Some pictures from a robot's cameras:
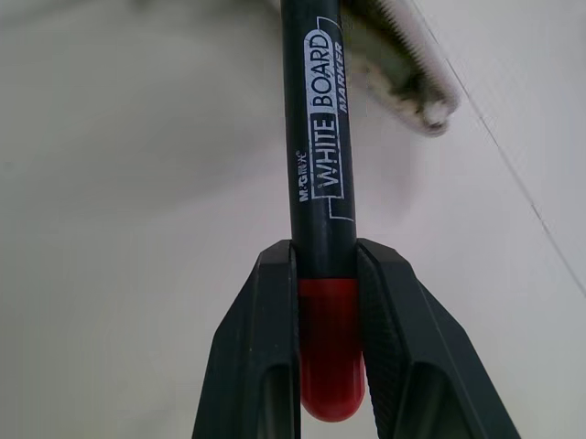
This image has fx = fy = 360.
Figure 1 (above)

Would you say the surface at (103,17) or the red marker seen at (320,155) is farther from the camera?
Out of the surface at (103,17) and the red marker seen at (320,155), the one further from the camera is the surface at (103,17).

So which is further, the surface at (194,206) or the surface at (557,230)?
For the surface at (194,206) versus the surface at (557,230), the deeper object is the surface at (557,230).

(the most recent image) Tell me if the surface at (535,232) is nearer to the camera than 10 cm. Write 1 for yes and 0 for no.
0

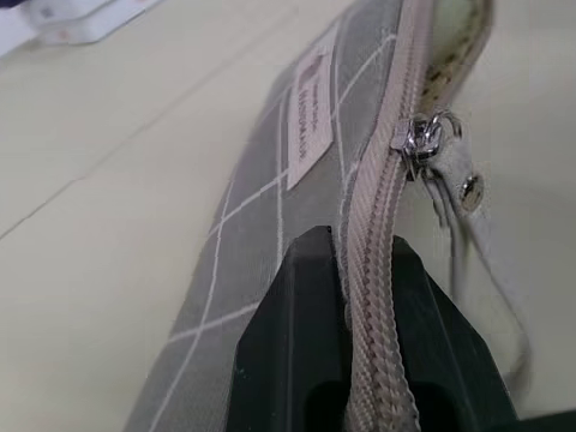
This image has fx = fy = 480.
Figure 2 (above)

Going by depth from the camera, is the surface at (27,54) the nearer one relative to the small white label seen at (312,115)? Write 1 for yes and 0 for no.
0

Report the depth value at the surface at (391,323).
Along the camera's viewing axis, the surface at (391,323) is 6.4 cm out.

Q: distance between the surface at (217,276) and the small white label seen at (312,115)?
The vector from the surface at (217,276) to the small white label seen at (312,115) has a length of 5.9 cm.

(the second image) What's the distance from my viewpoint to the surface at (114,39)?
The z-distance from the camera to the surface at (114,39) is 47.3 cm.

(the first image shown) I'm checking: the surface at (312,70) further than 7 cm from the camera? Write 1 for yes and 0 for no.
1

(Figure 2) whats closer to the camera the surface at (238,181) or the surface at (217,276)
Of the surface at (238,181) and the surface at (217,276), the shallower in depth is the surface at (217,276).

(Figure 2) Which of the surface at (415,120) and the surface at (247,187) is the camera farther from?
When the surface at (415,120) and the surface at (247,187) are compared by camera distance, the farther is the surface at (247,187).

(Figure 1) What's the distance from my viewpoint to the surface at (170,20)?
The surface at (170,20) sits 18.5 cm from the camera.

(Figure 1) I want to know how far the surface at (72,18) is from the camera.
Seen from the camera, the surface at (72,18) lies at a depth of 16.6 cm.

